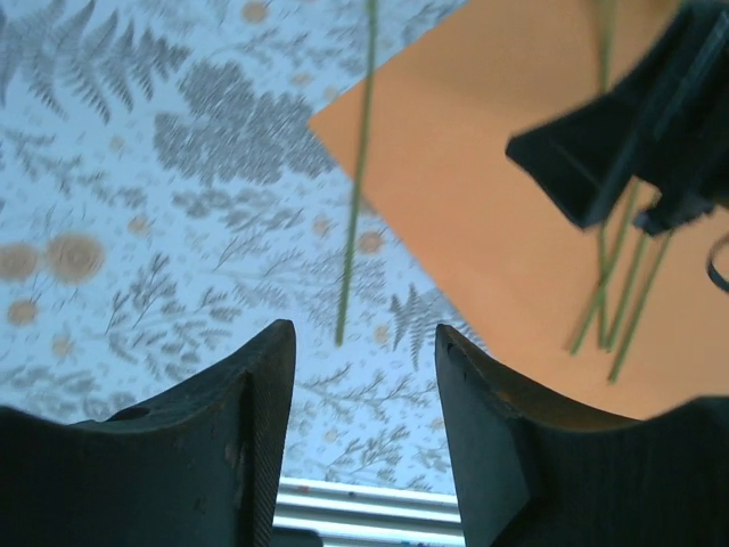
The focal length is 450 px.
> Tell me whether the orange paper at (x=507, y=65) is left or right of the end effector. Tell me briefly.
To bring the tool in line with the orange paper at (x=507, y=65), nudge it right.
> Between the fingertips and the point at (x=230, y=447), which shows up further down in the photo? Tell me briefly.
The point at (x=230, y=447) is further down in the photo.
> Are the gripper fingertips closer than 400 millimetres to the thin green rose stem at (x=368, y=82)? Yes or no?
yes
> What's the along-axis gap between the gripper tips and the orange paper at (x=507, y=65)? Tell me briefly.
The approach depth from the fingertips to the orange paper at (x=507, y=65) is about 13.9 inches.
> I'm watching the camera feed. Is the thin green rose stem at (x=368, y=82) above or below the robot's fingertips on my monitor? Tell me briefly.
In the camera image, the thin green rose stem at (x=368, y=82) is above the robot's fingertips.
